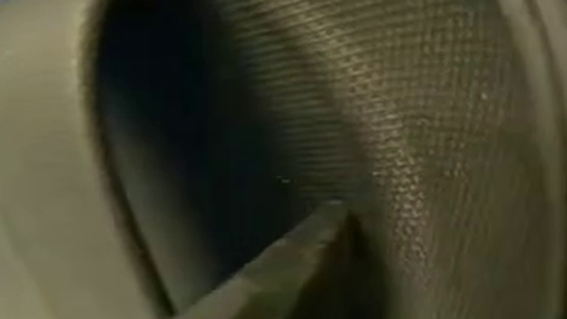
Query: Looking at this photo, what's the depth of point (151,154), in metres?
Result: 0.116 metres from the camera.
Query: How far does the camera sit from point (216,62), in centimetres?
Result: Estimated at 11.1 centimetres.
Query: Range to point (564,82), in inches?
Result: 2.6 inches or so.
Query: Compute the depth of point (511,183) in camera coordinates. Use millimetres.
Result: It's about 76 millimetres away.
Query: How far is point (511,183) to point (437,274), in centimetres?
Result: Looks like 2.2 centimetres.
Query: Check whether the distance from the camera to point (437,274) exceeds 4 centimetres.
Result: yes
